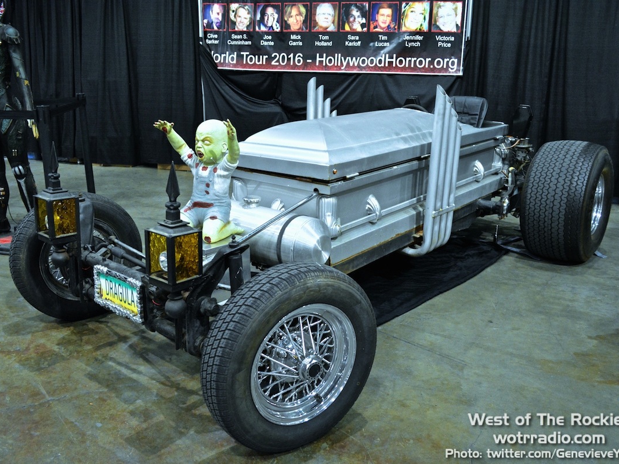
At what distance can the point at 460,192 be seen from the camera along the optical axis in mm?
4648

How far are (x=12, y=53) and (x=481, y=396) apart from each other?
181 inches

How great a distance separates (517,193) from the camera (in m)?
5.52

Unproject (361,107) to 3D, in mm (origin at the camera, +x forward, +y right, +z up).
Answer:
(7644, 651, 1558)

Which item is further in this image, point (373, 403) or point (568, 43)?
point (568, 43)

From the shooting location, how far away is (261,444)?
2.48 metres

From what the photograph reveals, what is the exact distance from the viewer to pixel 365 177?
12.2ft

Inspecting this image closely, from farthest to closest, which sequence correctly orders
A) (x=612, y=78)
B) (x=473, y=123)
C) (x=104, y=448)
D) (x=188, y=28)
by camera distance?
(x=188, y=28) → (x=612, y=78) → (x=473, y=123) → (x=104, y=448)

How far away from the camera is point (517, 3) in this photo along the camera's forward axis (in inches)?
264

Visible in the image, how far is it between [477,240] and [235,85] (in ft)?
14.1

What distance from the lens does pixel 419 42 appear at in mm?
7081

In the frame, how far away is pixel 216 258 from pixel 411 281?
220cm

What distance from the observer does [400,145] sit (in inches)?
160

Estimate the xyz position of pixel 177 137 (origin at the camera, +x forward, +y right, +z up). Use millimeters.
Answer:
(3271, -701, 502)

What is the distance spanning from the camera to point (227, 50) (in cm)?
814

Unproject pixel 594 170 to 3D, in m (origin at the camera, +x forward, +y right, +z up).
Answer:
(4.67, 2.18, 0.47)

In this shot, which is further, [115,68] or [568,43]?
[115,68]

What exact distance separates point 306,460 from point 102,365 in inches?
53.1

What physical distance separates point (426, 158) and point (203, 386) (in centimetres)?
258

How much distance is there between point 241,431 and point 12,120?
398 cm

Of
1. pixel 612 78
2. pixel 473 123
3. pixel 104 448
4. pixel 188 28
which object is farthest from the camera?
pixel 188 28

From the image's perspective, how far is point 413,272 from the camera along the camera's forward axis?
15.4 feet

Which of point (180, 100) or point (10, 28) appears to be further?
point (180, 100)
